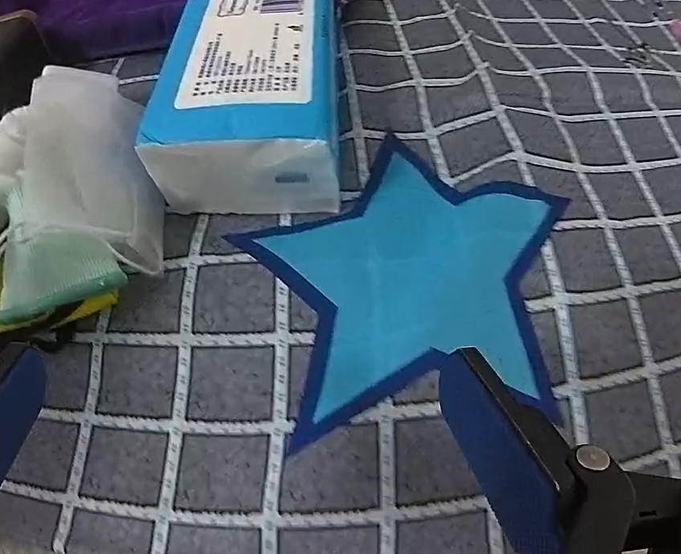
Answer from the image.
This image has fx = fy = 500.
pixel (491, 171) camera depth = 10 inches.
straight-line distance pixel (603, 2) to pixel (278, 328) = 15 inches.
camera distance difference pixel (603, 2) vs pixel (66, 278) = 6 inches.
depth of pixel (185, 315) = 9 inches.
